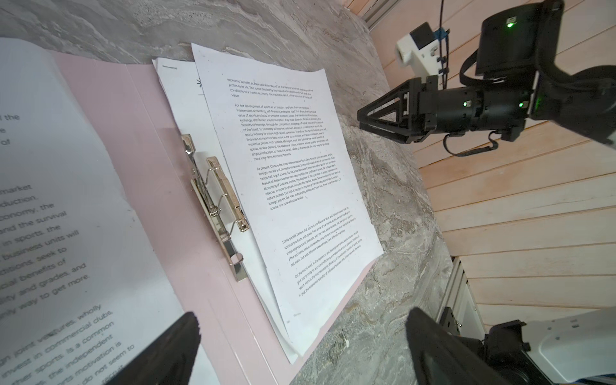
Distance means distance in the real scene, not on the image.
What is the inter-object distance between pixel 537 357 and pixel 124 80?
1.963 feet

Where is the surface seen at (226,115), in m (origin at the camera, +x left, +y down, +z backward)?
(0.081, -0.083, -0.233)

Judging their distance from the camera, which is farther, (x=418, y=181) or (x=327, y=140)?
(x=418, y=181)

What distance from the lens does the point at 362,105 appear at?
1.551 ft

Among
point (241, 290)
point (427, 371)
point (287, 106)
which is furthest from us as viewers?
point (287, 106)

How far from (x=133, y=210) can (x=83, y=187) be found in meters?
0.030

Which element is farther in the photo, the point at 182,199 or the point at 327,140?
the point at 327,140

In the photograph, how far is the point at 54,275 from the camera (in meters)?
0.126

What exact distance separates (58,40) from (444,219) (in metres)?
0.825

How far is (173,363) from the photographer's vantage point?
0.076 metres

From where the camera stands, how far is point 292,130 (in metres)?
0.295

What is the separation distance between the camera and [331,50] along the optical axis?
43.9cm

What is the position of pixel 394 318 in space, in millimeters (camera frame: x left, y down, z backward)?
(-153, 187, -358)

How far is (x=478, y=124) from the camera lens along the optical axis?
0.289 metres

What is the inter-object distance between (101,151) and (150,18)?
14.2cm

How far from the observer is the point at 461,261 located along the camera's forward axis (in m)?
0.667

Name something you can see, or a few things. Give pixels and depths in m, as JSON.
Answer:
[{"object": "files", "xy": [300, 186], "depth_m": 0.280}]

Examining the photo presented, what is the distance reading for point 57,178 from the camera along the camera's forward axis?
134 millimetres
